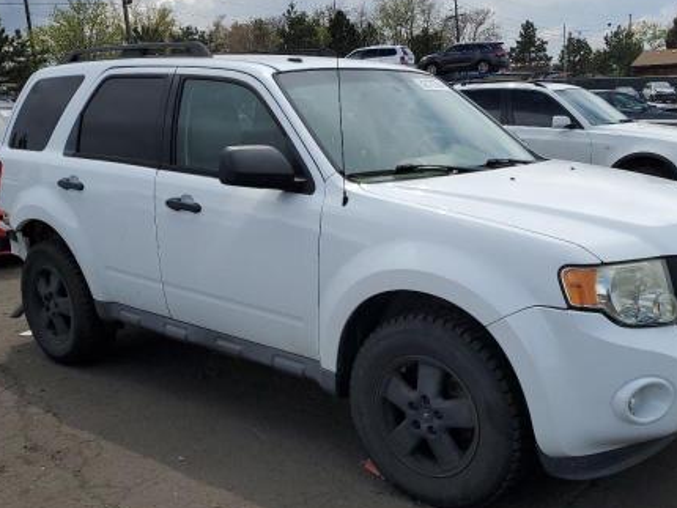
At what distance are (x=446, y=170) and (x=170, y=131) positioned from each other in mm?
1564

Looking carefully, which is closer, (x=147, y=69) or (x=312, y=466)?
(x=312, y=466)

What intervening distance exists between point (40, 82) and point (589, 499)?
4.39 meters

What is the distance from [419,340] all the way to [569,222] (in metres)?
0.76

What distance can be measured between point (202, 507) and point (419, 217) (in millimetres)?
1581

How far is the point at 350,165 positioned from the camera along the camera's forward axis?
152 inches

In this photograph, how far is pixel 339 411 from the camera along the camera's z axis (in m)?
4.72

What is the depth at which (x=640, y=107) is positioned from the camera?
18490 millimetres

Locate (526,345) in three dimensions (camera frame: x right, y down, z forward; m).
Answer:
(0.69, 0.34, 3.03)

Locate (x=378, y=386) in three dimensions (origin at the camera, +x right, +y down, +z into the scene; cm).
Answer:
(17, 57, 357)

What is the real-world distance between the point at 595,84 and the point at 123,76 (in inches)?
1044

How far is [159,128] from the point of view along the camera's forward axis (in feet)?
15.3

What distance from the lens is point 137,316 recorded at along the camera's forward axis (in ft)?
16.0

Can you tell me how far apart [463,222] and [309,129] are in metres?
1.03

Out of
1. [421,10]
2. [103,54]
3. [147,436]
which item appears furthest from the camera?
[421,10]

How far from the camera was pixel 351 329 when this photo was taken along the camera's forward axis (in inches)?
146

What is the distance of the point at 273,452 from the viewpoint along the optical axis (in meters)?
4.20

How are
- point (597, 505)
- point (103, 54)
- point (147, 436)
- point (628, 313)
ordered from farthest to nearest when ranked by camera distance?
point (103, 54) → point (147, 436) → point (597, 505) → point (628, 313)

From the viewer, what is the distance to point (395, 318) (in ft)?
11.6

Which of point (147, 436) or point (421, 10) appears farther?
point (421, 10)

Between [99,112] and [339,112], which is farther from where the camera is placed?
[99,112]

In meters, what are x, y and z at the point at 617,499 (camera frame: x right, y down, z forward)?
(1.22, 1.07, 3.56)

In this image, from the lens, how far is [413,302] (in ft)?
11.6
